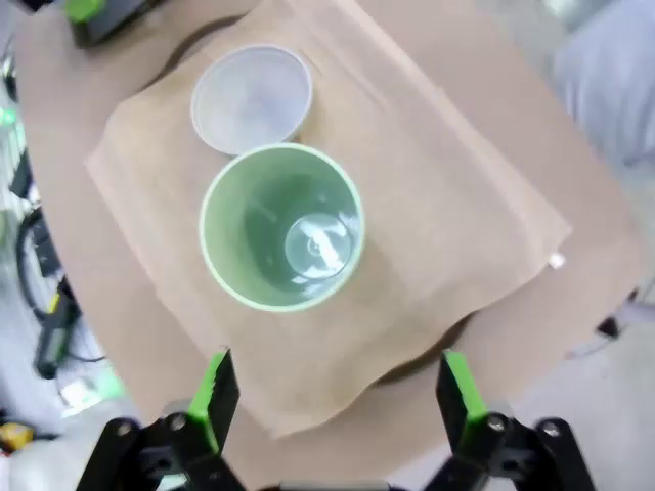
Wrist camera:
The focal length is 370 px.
The picture puts the spot at pixel (120, 336) at a depth of 36.7 cm.
From the camera's viewpoint, the closer of the white bowl seen at (251, 97) and the spot at pixel (281, 300) is the spot at pixel (281, 300).
The distance from the camera to the green cup seen at (281, 228) is 32.1 cm.
Comparing the spot at pixel (39, 176) and the spot at pixel (424, 255), the smaller distance from the camera belongs to the spot at pixel (424, 255).
From where the picture was taken, the spot at pixel (216, 168) is about 35.2 cm away.
The distance between the camera and the spot at pixel (366, 221) comes out to 33.8 cm.
The camera is separated from the spot at pixel (245, 110) by 32.8 cm.
